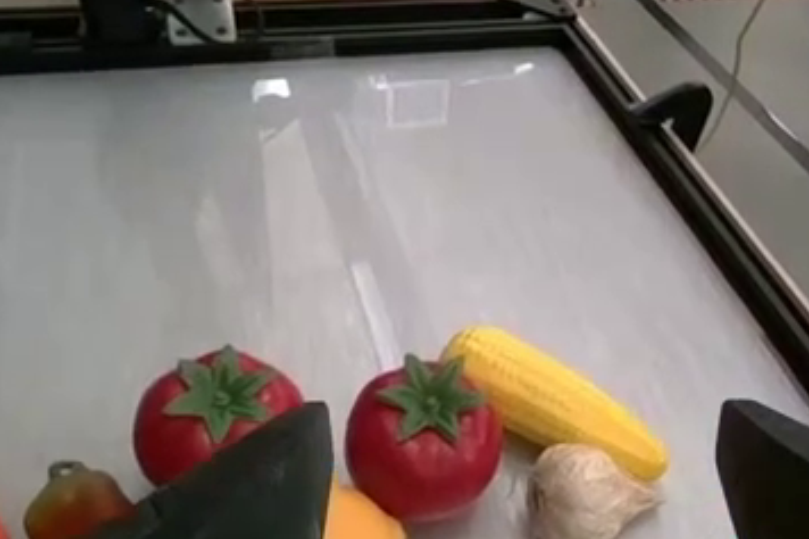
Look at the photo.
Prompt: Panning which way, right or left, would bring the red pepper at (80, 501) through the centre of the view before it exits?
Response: left

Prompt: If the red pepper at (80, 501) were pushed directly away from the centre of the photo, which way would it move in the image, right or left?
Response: left

